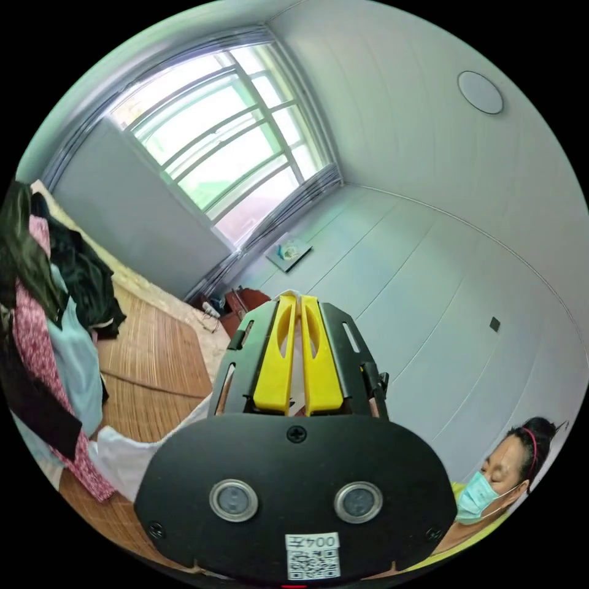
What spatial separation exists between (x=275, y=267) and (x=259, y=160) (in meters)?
1.55

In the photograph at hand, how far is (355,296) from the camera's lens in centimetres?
167.9

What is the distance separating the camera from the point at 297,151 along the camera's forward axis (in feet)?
6.82

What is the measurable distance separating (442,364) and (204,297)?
8.843ft

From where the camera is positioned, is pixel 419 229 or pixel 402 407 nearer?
pixel 402 407

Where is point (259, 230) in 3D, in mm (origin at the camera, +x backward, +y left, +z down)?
(-2405, 568, -1003)

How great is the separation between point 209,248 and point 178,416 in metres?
2.07

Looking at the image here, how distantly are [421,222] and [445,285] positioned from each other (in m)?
0.92

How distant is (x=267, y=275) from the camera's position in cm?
231.5

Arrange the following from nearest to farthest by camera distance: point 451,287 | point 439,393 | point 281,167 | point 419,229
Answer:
point 439,393 < point 451,287 < point 419,229 < point 281,167

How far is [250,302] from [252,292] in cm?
16.7

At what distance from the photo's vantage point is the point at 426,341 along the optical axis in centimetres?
119.8

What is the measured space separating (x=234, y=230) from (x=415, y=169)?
2.59 metres

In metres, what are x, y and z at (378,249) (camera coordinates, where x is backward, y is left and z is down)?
(-1.808, -0.916, -0.566)

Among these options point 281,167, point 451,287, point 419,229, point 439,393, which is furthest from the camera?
point 281,167

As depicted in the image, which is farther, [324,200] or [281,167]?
[324,200]

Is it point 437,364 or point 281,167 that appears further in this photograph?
point 281,167

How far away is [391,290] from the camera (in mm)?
1541

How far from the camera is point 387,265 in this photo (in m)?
1.67

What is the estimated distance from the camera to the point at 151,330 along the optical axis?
0.86 meters

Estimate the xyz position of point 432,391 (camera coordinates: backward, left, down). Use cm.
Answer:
(-98.7, -105.6, 72.3)

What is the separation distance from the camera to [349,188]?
100.02 inches

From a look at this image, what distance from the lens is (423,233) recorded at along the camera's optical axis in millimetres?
1640
